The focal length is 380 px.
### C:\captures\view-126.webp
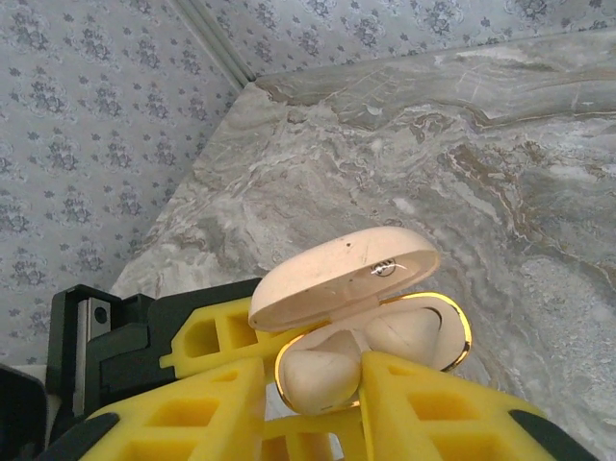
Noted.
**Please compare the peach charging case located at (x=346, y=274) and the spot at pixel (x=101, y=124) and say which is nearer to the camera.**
peach charging case located at (x=346, y=274)

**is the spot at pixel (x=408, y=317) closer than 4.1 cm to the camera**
No.

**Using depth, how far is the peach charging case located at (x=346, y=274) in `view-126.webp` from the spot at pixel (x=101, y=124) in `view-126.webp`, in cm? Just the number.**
66.2

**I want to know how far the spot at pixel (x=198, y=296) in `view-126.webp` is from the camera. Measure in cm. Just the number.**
11.8

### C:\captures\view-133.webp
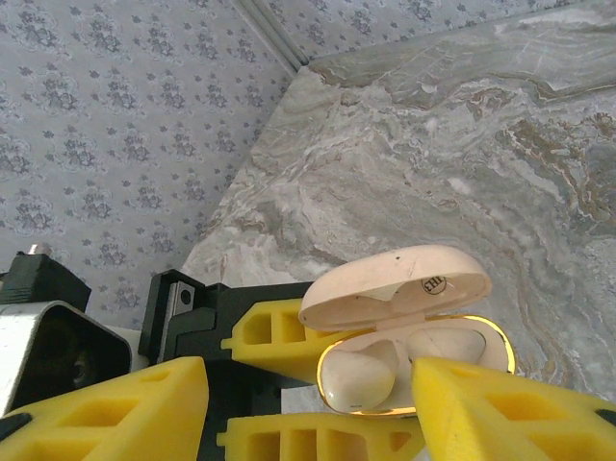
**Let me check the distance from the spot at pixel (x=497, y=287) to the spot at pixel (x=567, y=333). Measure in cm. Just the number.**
6.3

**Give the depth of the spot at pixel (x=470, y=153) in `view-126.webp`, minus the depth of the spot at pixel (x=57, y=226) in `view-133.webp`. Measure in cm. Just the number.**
-17.0

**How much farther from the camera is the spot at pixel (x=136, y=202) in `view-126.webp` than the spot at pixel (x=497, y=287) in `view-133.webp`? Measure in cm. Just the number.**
34.6

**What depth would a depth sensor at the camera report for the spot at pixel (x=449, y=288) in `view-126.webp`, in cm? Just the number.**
34.3

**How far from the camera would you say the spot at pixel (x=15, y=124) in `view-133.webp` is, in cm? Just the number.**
52.7

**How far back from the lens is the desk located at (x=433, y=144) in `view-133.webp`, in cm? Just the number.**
46.2

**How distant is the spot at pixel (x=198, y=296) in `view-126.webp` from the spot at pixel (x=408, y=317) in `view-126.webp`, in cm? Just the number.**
6.4

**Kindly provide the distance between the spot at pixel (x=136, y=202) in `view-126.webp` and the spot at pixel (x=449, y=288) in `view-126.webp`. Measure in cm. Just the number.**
56.8

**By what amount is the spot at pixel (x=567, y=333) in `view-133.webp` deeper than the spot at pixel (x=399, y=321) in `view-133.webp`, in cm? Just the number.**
18.2

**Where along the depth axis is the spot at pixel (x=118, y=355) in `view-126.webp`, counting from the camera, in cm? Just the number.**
10.9

